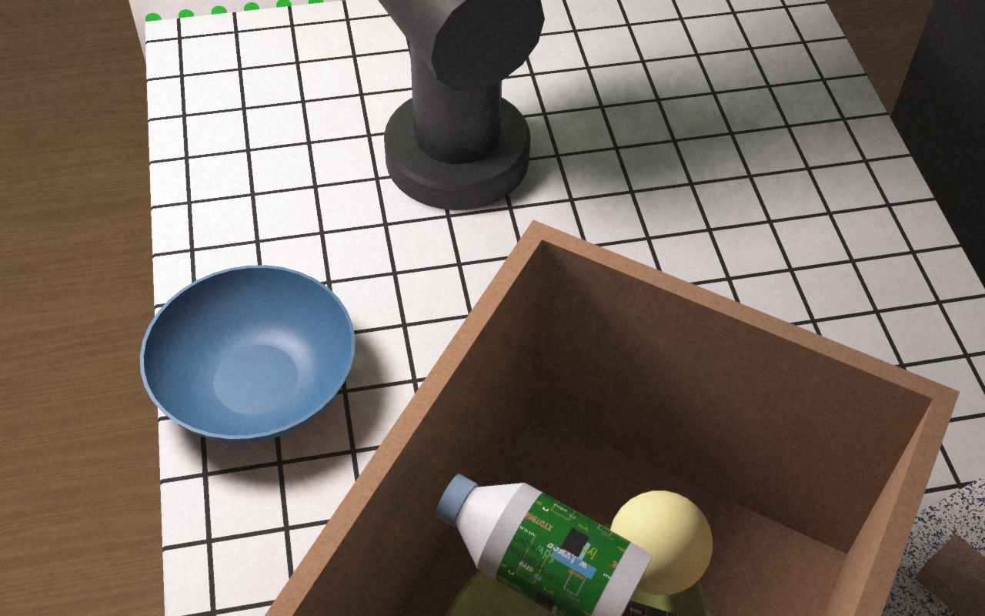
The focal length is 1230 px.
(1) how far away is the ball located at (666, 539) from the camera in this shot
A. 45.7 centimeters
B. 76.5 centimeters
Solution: B
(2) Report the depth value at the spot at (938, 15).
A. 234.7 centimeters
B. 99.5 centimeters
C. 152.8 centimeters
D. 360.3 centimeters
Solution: C
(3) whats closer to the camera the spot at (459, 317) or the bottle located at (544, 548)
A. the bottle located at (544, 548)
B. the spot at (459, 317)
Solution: A
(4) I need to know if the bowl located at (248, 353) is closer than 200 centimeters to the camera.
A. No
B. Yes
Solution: B
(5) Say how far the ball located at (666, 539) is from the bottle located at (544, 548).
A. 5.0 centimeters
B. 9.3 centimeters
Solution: B
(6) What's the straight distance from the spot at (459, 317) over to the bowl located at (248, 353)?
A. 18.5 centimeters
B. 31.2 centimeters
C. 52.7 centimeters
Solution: A
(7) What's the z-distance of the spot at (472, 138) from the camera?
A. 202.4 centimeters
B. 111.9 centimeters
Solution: B
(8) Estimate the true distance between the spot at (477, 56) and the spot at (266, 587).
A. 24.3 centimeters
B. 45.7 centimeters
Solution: B
